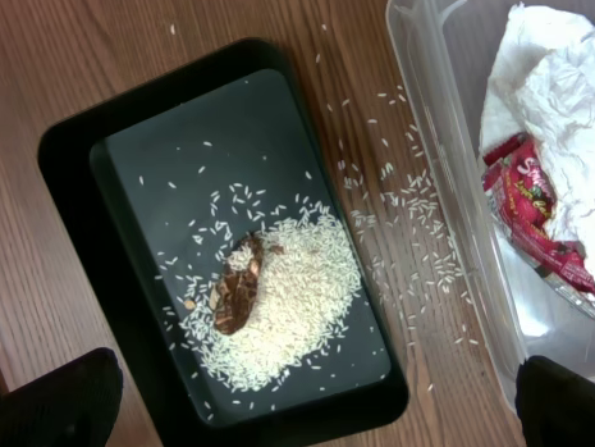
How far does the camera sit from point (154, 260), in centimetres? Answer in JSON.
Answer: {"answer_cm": 32.9}
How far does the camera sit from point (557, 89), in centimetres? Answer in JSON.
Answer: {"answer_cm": 22.6}
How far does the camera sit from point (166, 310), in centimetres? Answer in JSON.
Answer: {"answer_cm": 33.4}
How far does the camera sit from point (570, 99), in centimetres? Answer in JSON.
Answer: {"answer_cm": 22.5}
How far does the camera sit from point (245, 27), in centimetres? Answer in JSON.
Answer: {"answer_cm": 29.4}
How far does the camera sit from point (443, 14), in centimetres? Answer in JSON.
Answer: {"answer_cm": 26.7}
